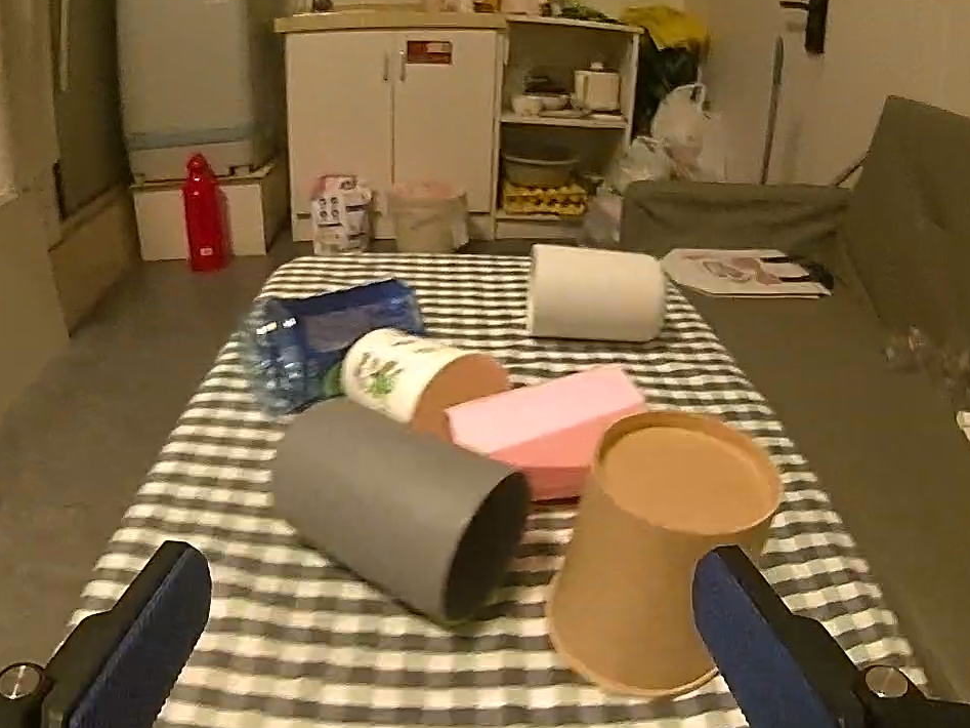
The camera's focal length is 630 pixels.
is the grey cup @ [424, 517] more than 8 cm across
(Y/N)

N

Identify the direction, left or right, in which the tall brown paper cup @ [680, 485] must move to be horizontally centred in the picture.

Left

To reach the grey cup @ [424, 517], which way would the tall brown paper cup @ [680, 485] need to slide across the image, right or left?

Left

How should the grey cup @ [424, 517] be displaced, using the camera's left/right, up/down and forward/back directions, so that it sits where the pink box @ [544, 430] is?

Right 5.4 cm / up 2.6 cm / forward 6.7 cm

